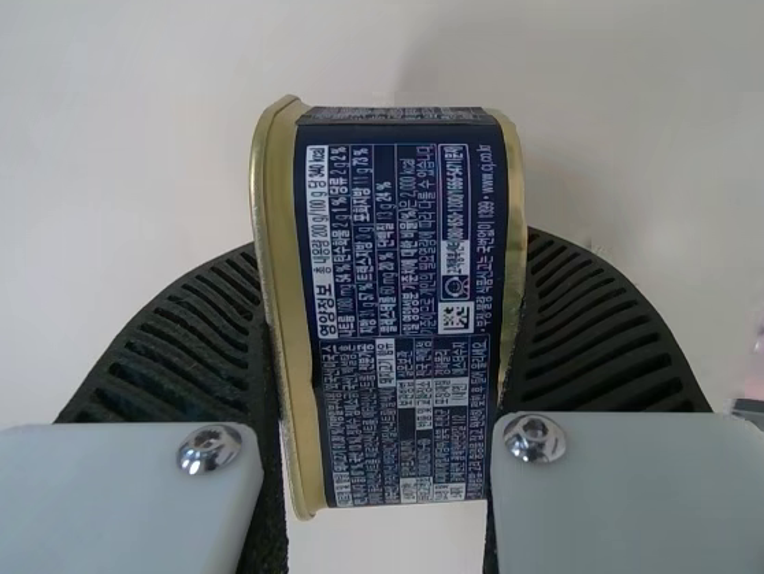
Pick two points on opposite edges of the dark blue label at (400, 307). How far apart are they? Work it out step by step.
Physical size ≈ 3.4 cm
Opposite edges: (307, 311), (500, 304)
Size in pixels = √((500 - 307)² + (311 - 304)²) = 193 px
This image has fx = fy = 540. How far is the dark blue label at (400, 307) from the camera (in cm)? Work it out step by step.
Depth = focal length × physical size / size in pixels = 540 × 3.4 / 193 = 9.5 cm
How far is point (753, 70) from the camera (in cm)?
17.0
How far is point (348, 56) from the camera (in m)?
0.170
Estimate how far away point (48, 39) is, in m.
0.170
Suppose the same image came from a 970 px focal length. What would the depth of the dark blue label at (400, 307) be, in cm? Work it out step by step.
Depth = focal length × physical size / size in pixels = 970 × 3.4 / 193 = 17.1 cm
